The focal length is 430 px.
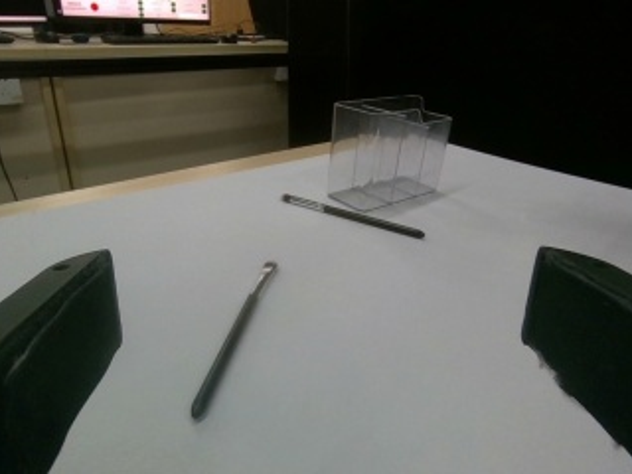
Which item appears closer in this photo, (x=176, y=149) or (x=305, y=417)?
(x=305, y=417)

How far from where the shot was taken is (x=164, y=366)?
0.768ft

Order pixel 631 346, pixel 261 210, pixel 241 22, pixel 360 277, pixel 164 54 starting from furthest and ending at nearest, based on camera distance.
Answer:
pixel 241 22, pixel 164 54, pixel 261 210, pixel 360 277, pixel 631 346

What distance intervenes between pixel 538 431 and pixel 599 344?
0.177m

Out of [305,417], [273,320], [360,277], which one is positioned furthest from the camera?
[360,277]

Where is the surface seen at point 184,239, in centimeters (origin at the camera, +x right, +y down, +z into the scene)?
(-11.5, 0.3, 36.5)

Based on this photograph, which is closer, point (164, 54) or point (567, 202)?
point (567, 202)

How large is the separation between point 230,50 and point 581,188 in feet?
3.612

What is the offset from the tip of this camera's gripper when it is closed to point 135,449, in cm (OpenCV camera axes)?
(-8.2, 8.9, 7.4)

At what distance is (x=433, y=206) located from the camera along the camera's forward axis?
18.61 inches

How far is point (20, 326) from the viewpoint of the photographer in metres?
0.057

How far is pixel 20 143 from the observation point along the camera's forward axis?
1.247 m

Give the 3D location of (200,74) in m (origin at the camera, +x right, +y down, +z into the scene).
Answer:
(-0.437, -0.615, 1.582)

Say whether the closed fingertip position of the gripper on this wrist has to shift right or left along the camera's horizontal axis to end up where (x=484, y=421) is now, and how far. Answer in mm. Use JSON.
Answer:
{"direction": "right", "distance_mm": 85}

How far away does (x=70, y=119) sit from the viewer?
1.333 metres

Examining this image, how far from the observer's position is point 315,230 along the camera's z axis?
40.3 cm

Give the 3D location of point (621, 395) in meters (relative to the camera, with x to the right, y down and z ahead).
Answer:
(0.049, 0.025, 0.072)

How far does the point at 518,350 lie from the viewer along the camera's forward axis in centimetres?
27.6

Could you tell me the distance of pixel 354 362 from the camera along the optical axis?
0.253 meters

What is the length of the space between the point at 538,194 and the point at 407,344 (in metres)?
0.352

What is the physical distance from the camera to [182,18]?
5.641ft

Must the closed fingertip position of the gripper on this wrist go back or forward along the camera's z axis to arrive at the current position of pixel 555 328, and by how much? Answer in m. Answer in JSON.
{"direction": "back", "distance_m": 0.029}

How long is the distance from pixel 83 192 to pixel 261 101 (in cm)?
142.8

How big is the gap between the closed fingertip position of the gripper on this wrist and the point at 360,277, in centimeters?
22.5

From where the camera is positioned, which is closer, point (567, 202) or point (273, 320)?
point (273, 320)

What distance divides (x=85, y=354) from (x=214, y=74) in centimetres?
171.6

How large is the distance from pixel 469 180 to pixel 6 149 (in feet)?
4.370
